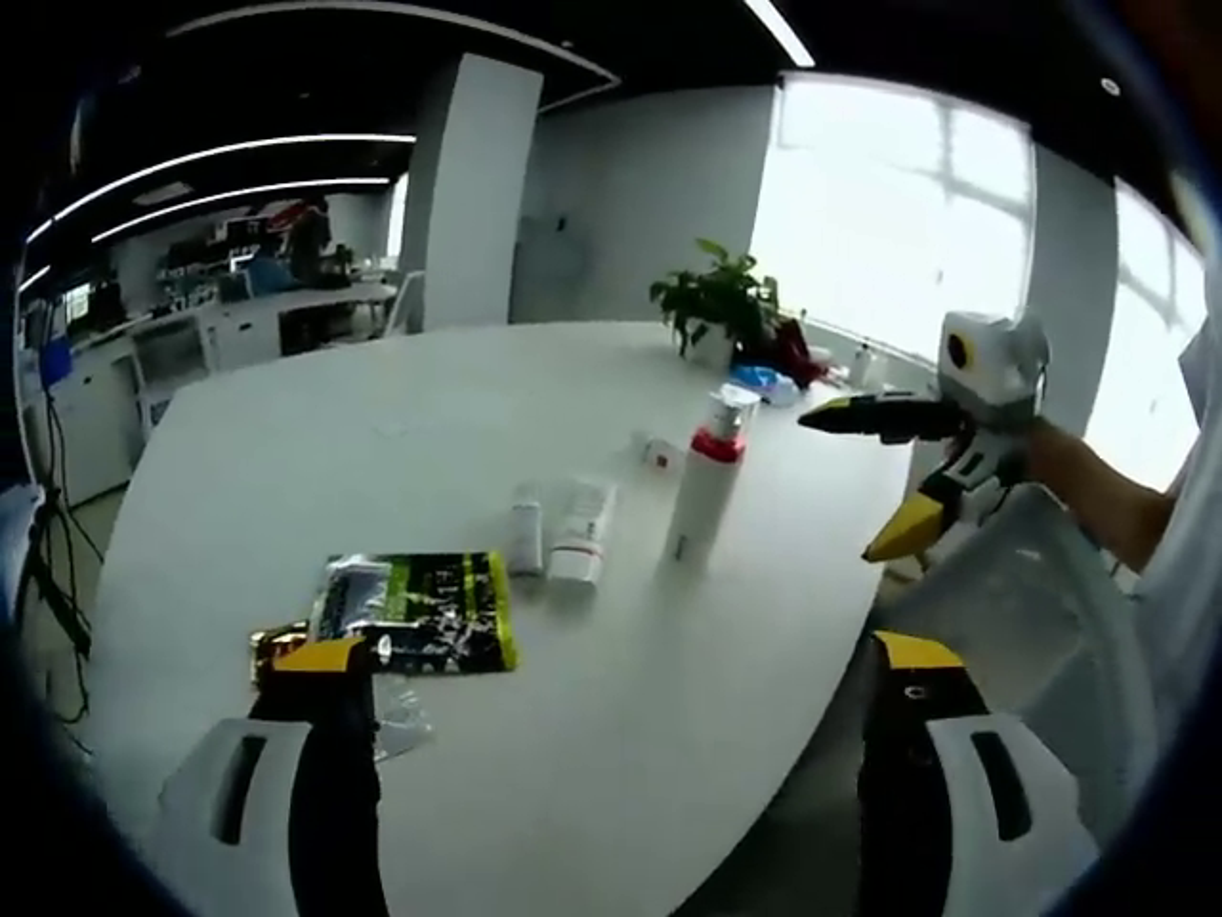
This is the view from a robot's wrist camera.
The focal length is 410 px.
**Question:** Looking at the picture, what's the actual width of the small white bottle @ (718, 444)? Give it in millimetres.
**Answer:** 39mm

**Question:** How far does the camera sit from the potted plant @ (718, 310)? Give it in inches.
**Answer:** 38.7in

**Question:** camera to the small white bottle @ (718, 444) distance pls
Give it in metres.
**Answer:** 0.295m

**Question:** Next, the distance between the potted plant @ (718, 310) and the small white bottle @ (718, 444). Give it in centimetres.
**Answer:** 80.6cm

